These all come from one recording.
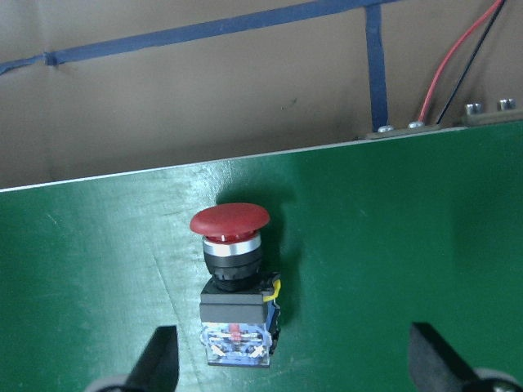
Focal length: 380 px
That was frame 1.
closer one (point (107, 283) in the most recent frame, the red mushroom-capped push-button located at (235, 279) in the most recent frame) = red mushroom-capped push-button located at (235, 279) in the most recent frame
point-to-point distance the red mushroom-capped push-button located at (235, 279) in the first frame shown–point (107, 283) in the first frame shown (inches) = 3.6
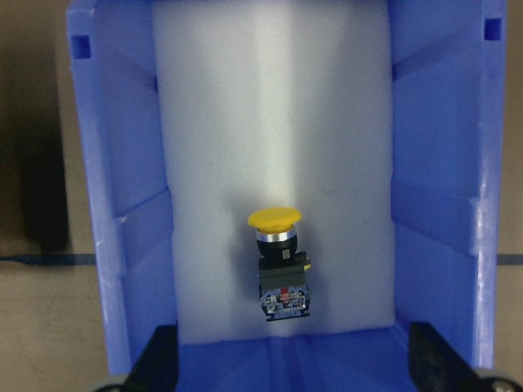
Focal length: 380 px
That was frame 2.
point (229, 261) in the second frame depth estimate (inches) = 11.7
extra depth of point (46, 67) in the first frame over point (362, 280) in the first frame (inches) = 3.7
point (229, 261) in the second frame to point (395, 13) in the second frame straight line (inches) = 8.5
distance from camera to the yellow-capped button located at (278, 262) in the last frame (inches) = 10.5
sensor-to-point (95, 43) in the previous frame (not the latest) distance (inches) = 11.1
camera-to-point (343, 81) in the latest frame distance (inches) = 11.1
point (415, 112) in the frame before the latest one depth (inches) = 9.7
